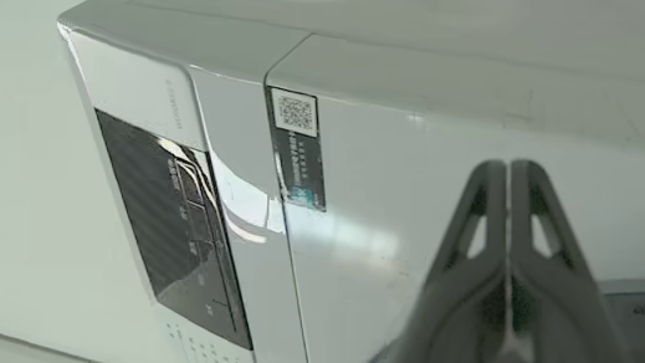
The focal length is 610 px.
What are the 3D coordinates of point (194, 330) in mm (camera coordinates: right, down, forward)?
(-84, 101, 467)

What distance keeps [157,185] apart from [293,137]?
11.8 cm

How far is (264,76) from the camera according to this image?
297mm

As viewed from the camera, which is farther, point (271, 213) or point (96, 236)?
point (96, 236)

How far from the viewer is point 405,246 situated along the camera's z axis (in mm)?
309

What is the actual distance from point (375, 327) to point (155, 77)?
17.5 centimetres

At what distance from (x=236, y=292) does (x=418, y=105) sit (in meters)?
0.20

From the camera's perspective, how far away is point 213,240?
1.282ft

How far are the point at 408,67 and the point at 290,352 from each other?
20.9cm

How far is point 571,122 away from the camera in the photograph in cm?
24.0

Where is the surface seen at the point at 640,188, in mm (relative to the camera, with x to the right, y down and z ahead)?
(127, 4, 230)

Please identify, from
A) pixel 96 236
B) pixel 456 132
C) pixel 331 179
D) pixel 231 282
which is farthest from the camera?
pixel 96 236

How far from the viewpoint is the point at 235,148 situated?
0.33 meters

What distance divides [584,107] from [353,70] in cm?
10.9

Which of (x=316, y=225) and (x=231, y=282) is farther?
(x=231, y=282)

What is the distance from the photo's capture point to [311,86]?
28.6cm

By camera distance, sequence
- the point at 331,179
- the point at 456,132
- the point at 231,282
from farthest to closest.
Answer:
the point at 231,282, the point at 331,179, the point at 456,132

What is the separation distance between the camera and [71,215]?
5.034ft

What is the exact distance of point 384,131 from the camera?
275 millimetres

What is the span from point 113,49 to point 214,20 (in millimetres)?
51

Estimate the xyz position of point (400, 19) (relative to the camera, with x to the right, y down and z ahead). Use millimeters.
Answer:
(42, -90, 341)

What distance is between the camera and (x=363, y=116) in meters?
0.28
